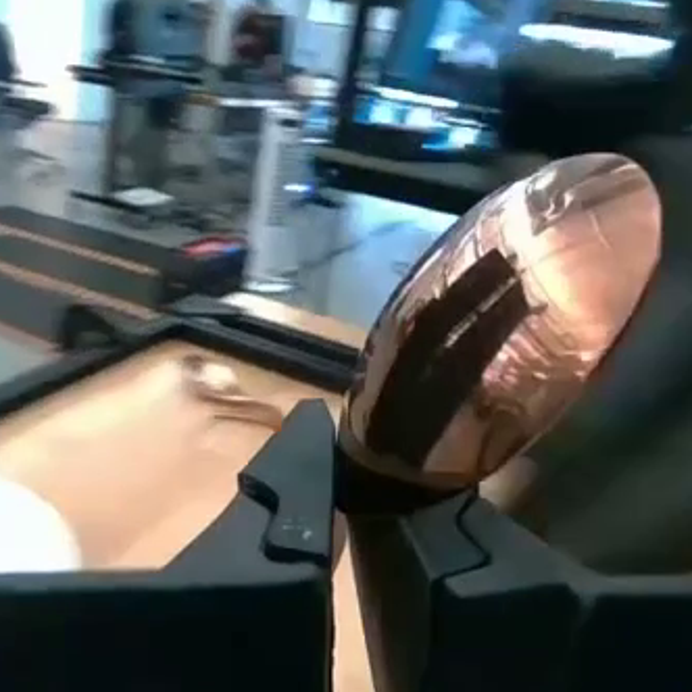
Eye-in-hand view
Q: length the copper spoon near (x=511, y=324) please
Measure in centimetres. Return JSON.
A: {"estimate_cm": 4.7}
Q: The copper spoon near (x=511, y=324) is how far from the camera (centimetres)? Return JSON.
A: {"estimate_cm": 7.3}
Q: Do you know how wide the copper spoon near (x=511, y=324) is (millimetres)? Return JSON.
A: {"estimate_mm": 23}
